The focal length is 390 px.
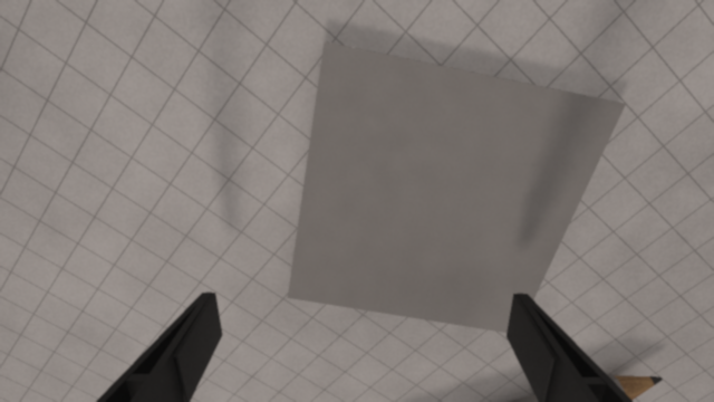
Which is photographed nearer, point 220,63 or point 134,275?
point 220,63

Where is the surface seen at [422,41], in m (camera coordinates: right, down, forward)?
(0.015, -0.036, 0.088)

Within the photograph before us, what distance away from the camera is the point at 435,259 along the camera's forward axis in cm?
10.9

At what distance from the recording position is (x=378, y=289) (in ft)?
0.372

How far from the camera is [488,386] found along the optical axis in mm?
133

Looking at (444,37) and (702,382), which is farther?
(702,382)

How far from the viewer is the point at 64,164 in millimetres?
101

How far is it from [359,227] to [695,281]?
0.331ft

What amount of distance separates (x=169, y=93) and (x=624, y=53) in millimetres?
107

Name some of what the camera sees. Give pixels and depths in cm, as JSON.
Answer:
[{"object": "tile", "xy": [438, 187], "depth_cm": 10.0}]

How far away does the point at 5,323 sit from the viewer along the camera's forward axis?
124mm

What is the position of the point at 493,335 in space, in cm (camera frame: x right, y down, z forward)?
(4.4, 4.3, 12.3)

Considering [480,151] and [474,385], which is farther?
[474,385]

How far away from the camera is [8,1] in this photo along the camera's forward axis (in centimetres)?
8.6

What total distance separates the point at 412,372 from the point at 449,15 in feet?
0.356

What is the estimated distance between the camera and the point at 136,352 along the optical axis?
128 mm

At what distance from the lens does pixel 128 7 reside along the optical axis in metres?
0.086

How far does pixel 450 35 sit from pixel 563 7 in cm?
2.5
